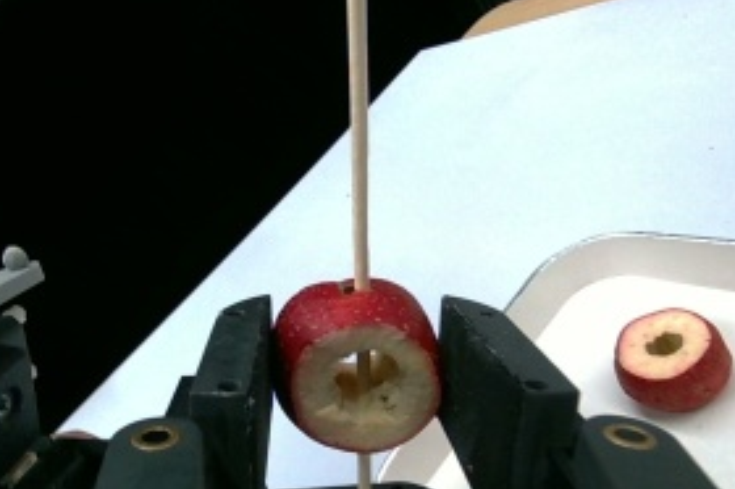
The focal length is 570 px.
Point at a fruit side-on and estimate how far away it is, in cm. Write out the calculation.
Location: (358, 393)
Edge pixels: (276, 365), (437, 365)
Apparent span = 437 − 276 = 161 px
Physical span ≈ 2.3 cm
Depth = focal length × physical span / apparent span = 570 × 2.3 / 161 = 8.1 cm
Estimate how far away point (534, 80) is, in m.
0.387
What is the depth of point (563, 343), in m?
0.223
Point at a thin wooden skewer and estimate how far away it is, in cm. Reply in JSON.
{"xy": [358, 19], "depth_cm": 10.0}
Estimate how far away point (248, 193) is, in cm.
133.2
